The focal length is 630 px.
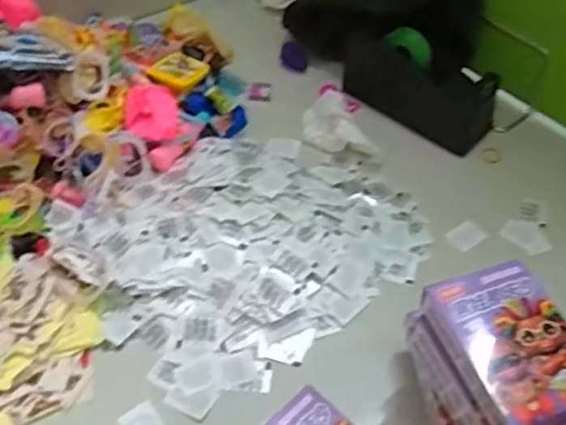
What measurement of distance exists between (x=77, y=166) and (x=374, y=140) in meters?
0.272

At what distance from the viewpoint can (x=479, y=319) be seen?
13.57 inches

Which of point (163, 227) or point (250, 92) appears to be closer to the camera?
point (163, 227)

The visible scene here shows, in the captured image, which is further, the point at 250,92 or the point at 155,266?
the point at 250,92

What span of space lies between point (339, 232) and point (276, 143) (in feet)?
0.417

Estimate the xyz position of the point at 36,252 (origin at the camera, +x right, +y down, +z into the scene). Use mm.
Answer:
(-193, 31, 503)

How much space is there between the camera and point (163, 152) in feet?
1.802

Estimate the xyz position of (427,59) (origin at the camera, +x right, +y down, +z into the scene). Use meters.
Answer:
(0.136, -0.143, 0.580)

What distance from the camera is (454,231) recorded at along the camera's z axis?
53.2 centimetres

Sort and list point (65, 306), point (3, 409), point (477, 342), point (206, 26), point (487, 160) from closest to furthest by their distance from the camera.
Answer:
point (477, 342) < point (3, 409) < point (65, 306) < point (487, 160) < point (206, 26)

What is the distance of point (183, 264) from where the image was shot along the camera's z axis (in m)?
0.477

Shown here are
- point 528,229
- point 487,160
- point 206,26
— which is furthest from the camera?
point 206,26

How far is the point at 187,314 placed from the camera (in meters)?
0.467

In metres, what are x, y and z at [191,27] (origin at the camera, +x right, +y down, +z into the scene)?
(-0.100, -0.202, 0.693)

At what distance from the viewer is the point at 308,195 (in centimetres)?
52.3

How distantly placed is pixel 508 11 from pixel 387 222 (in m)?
0.407

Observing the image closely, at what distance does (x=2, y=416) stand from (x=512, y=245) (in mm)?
403

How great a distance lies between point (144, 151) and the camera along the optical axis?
545 mm

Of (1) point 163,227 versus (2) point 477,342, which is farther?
(1) point 163,227

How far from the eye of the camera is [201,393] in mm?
435

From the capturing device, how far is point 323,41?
659 mm

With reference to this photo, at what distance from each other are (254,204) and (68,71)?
7.63 inches

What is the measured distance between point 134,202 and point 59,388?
6.32 inches
